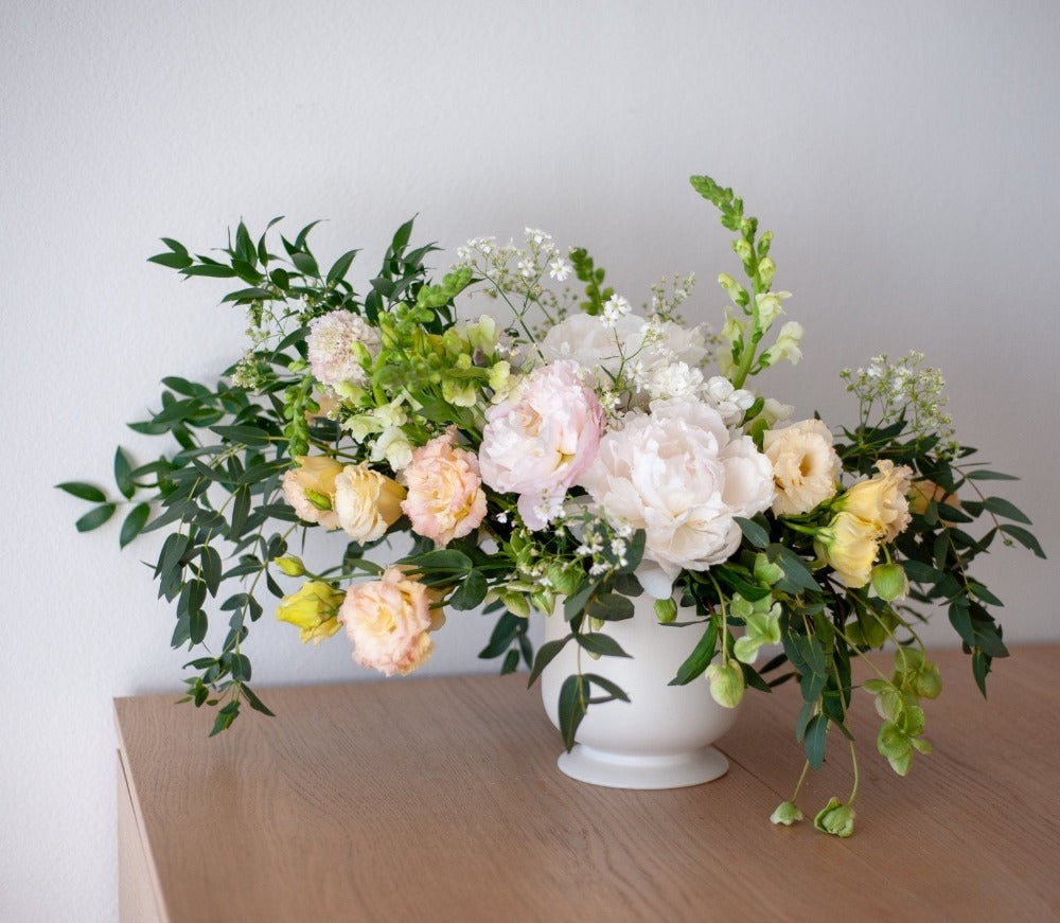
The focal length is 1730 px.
the flower arrangement located at 557,480 camera range - 41.4 in
camera depth of the spot at 24,214 - 51.0 in
depth of the white peony located at 681,483 - 40.5 in
3D distance between the white scabiosa located at 341,348 and the vase pedestal base located at 641,767 - 13.7 in
real distance the white peony located at 681,483 to the peach lisianthus located at 443,491 - 5.8 in
the vase pedestal base located at 641,767 range from camera - 46.1 in
